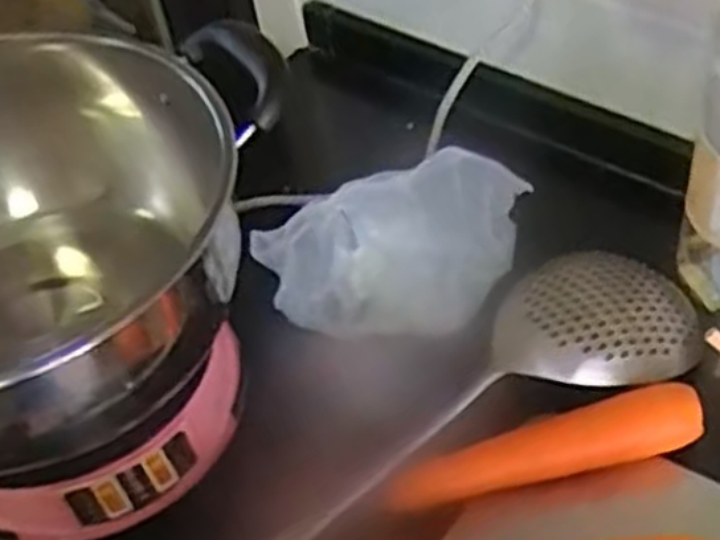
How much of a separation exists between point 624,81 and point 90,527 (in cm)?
47.7

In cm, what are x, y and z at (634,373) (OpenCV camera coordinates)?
(16.9, 6.4, 59.2)

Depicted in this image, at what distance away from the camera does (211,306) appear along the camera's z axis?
1.728ft

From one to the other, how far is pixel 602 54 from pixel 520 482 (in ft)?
1.092

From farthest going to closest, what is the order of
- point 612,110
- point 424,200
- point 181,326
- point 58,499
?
point 612,110, point 424,200, point 58,499, point 181,326

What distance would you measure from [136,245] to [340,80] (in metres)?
0.341

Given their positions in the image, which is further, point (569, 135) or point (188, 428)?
point (569, 135)

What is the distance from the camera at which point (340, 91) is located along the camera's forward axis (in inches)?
36.34

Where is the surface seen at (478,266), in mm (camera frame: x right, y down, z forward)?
(82, -2, 680)

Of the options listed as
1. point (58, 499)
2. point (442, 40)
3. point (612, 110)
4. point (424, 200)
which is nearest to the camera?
point (58, 499)

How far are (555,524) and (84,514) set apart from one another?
27.4cm

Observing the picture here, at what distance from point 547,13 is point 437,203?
178 mm

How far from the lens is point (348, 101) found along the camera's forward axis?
36.16 inches

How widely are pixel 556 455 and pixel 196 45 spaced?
12.51 inches

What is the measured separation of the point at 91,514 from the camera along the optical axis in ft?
1.898

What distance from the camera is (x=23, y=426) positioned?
486 millimetres

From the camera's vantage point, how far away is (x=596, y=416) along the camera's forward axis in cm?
57.5

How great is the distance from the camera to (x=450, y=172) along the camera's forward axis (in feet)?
2.213

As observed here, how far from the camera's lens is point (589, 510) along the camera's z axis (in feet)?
1.895

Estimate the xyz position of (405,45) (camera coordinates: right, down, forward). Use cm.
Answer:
(4.1, -19.2, 87.2)

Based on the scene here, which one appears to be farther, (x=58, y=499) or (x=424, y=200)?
(x=424, y=200)

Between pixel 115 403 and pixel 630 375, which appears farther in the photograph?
pixel 630 375

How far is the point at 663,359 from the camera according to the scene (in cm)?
60.1
